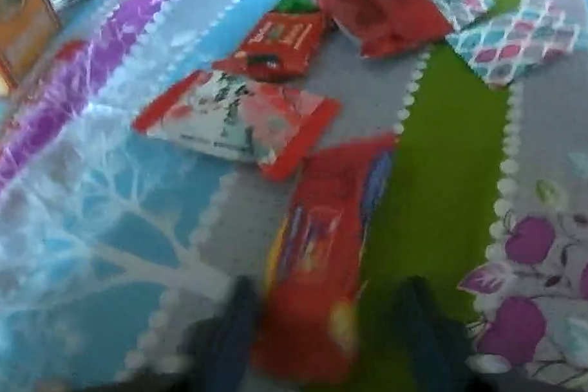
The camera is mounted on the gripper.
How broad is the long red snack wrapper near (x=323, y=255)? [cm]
2.5 cm
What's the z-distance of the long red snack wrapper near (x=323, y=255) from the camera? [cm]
11.4 cm
